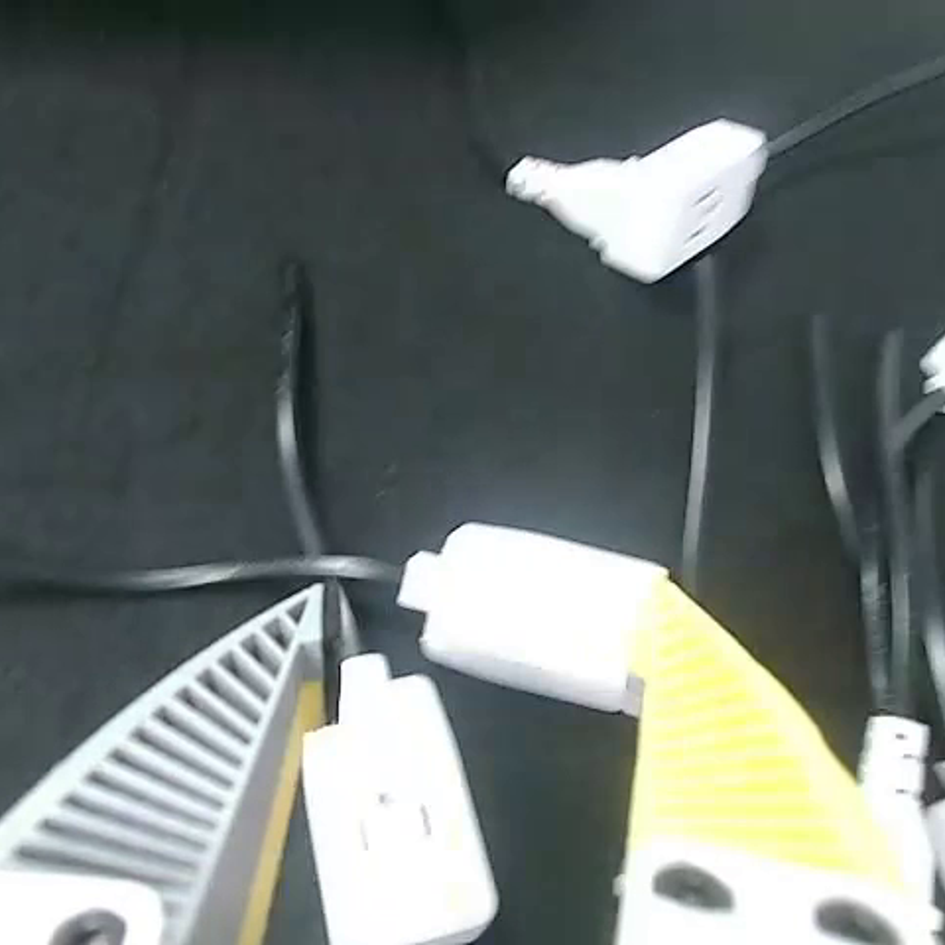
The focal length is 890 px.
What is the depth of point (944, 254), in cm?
28.6
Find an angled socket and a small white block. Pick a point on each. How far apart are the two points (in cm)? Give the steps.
Angled socket: pixel (658, 199), depth ≈ 25.5 cm
Small white block: pixel (390, 808), depth ≈ 17.3 cm
Difference across the image ≈ 16.1 cm
Depth difference = 25.5 - 17.3 = 8.2 cm
Straight-line distance = sqrt(difference across the image^2 + depth difference^2) = sqrt(16.1^2 + 8.2^2) = 18.1 cm
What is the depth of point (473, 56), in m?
0.319
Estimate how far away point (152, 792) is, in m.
0.089
